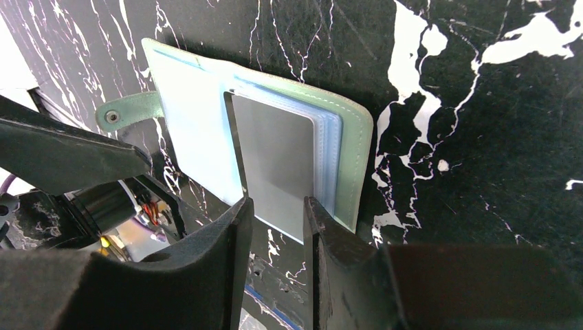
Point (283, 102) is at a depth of 13.2 cm.
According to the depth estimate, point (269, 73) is 14.2 cm from the camera.
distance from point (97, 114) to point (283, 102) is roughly 14.6 cm
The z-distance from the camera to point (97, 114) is 20.1 cm.
